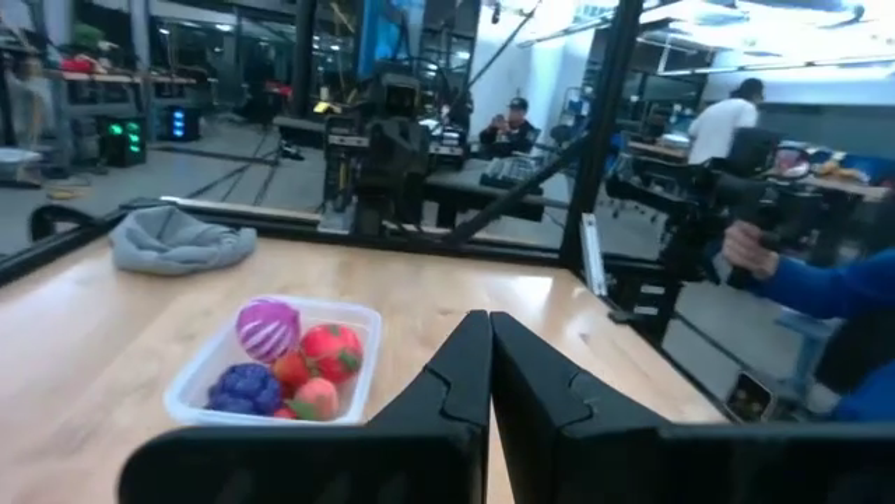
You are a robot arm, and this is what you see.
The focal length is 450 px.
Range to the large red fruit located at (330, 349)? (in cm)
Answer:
The large red fruit located at (330, 349) sits about 36.7 centimetres away.
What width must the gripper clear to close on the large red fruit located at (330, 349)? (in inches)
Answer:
It's about 1.8 inches across.
